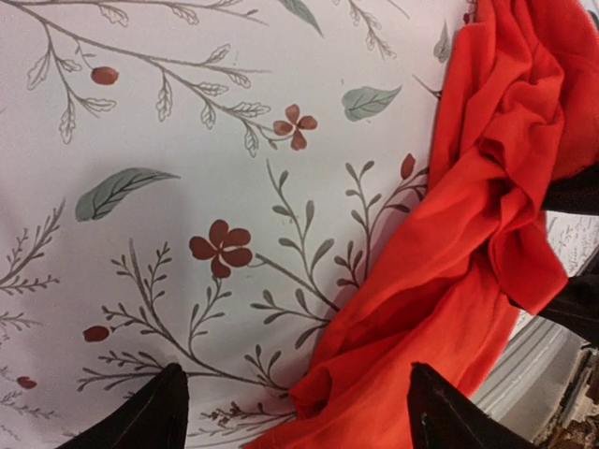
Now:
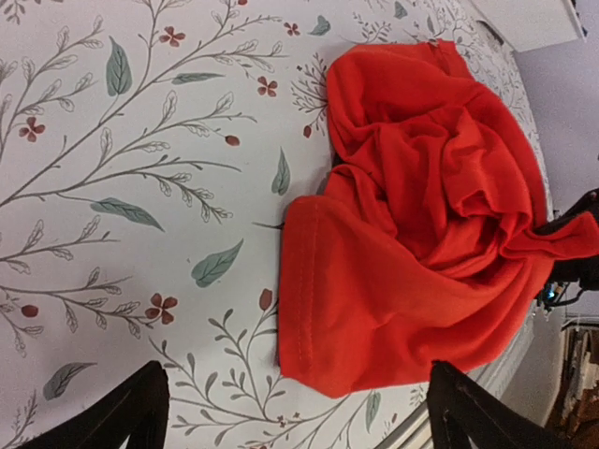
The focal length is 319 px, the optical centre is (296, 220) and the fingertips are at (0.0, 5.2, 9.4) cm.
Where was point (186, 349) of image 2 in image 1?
[309, 194]
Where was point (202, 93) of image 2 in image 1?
out of view
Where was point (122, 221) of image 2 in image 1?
[276, 6]
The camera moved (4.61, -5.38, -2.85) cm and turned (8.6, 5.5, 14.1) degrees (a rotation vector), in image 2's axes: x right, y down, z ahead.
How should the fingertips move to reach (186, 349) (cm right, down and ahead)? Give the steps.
Match in image 1: (309, 194)
Lens distortion: too large to triangulate
Estimated depth ≈ 13.8 cm
Right of the camera ≈ -5.3 cm
Down from the camera ≈ 6.2 cm
From the fingertips = (right, down, depth) − fingertips = (-5.3, 6.2, 13.8) − (0.0, 5.2, 9.4) = (-5.3, 1.0, 4.4) cm
If I closed now, would that point be between the fingertips? no
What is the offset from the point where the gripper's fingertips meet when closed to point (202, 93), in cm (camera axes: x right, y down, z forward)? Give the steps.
Match in image 1: out of view, so can't triangulate
Estimated depth ≈ 15.2 cm
Right of the camera ≈ -4.9 cm
Down from the camera ≈ -6.6 cm
From the fingertips = (right, down, depth) − fingertips = (-4.9, -6.6, 15.2) − (0.0, 5.2, 9.4) = (-4.9, -11.8, 5.8) cm
If I closed now, would that point be between the fingertips? no
